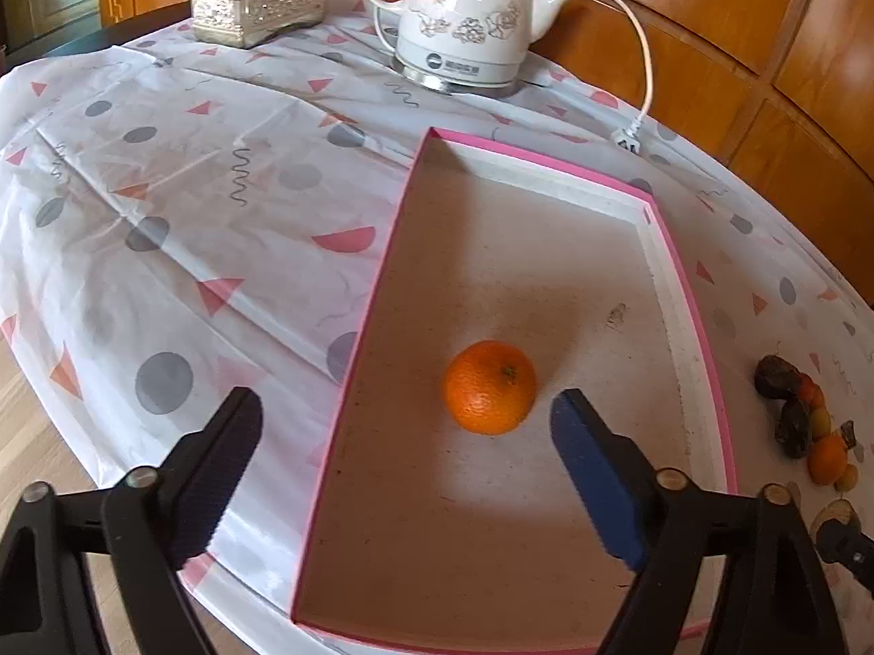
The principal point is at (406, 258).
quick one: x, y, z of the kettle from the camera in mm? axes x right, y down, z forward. (64, -261, 346)
